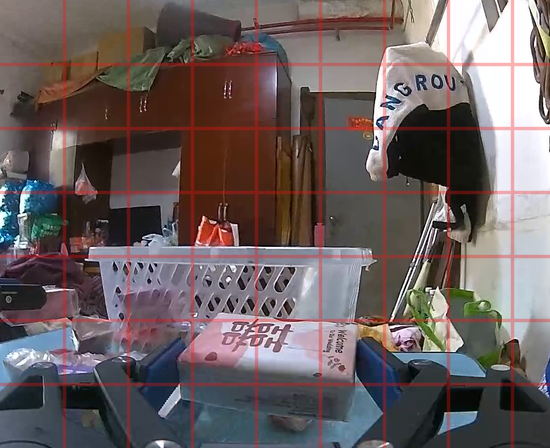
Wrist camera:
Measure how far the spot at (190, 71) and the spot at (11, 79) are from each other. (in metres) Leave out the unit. 2.43
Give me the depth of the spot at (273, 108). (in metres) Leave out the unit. 2.67
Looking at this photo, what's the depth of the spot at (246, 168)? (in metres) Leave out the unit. 2.68
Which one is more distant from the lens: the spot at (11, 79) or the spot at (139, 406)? spot at (11, 79)
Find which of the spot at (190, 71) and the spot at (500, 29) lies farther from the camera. spot at (190, 71)
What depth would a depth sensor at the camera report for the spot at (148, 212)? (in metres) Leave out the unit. 3.15
